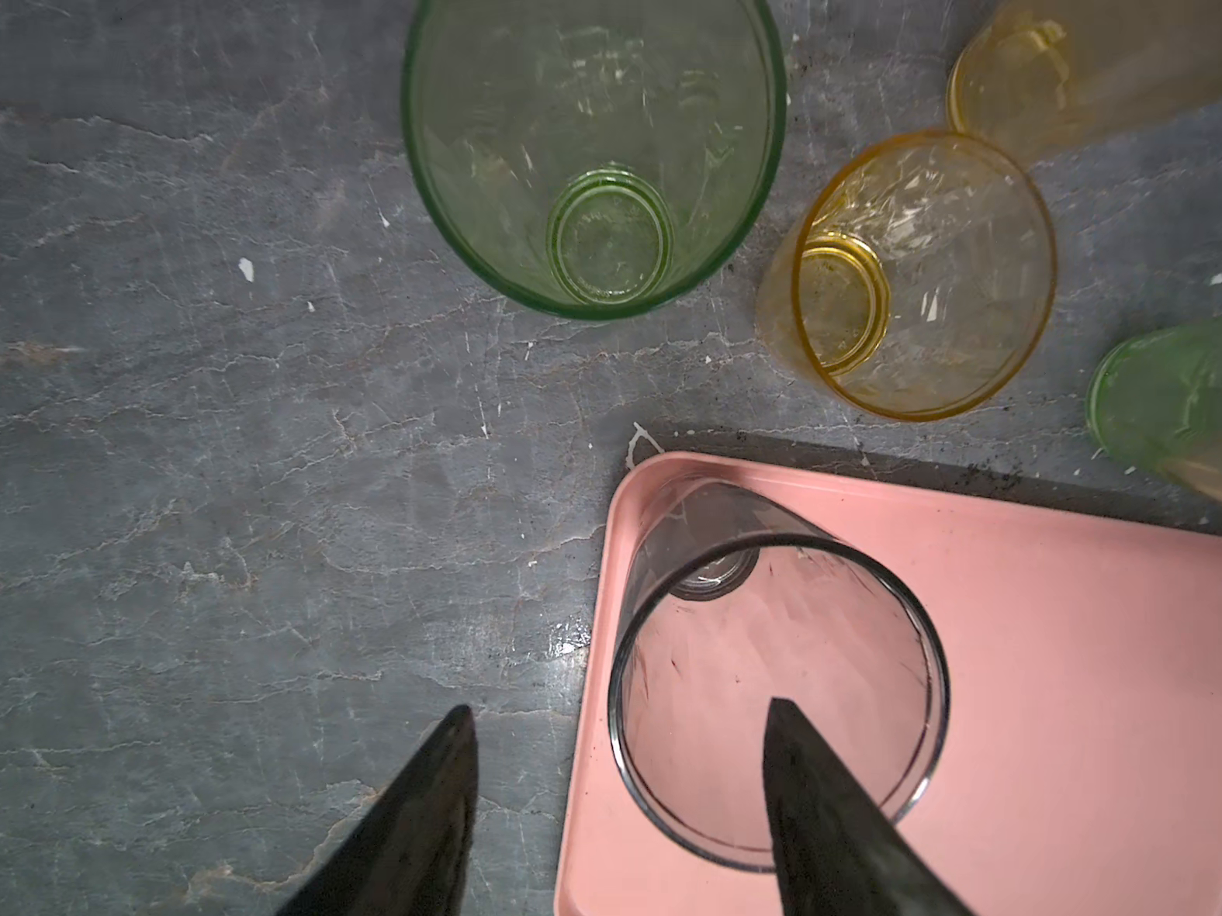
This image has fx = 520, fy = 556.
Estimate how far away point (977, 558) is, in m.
0.266
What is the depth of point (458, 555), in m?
0.270
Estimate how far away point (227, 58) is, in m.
0.240
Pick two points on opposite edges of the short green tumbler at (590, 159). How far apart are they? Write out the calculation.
Actual size ≈ 8.1 cm
Edge pixels: (410, 159), (777, 159)
Size in the image = 777 - 410 = 367 px
